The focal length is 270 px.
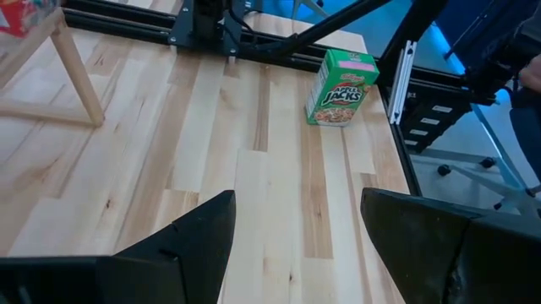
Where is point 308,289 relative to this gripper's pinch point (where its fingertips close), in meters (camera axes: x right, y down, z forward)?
(0.031, 0.138, 0.209)

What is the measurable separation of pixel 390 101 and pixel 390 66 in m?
0.07

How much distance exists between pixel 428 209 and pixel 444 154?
6.616ft

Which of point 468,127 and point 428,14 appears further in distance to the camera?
point 468,127

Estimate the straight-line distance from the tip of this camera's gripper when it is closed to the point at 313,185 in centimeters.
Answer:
29.9

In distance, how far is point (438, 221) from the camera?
67 mm

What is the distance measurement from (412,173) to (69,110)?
536 mm

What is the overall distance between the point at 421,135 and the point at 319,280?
1.755 feet

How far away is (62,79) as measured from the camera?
1.350 ft

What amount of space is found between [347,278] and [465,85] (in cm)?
55.1

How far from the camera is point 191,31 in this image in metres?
0.50

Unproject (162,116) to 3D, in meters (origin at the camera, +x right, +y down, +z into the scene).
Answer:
(-0.168, -0.059, 0.415)

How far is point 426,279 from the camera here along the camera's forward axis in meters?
0.07

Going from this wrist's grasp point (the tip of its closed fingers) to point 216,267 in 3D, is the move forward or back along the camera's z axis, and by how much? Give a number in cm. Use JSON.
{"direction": "back", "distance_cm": 2.8}

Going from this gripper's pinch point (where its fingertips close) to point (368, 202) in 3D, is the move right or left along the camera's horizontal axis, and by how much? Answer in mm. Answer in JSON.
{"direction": "right", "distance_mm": 25}

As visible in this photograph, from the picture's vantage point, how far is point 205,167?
0.38 metres

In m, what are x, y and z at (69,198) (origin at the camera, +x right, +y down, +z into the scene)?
(-0.239, 0.051, 0.318)

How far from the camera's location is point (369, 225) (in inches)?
3.90

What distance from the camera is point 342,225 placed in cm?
37.6

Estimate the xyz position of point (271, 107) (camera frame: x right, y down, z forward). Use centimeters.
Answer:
(-0.2, -8.2, 47.6)

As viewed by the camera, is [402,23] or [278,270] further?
[402,23]

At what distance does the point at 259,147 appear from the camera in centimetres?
42.1

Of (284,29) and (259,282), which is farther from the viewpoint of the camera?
(284,29)

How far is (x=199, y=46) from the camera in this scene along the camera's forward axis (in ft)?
1.63

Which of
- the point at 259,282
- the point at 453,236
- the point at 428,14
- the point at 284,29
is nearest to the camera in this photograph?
the point at 453,236

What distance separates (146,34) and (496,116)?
103.64 inches

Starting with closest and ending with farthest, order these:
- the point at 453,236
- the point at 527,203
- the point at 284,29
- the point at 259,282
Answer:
the point at 453,236 → the point at 259,282 → the point at 284,29 → the point at 527,203
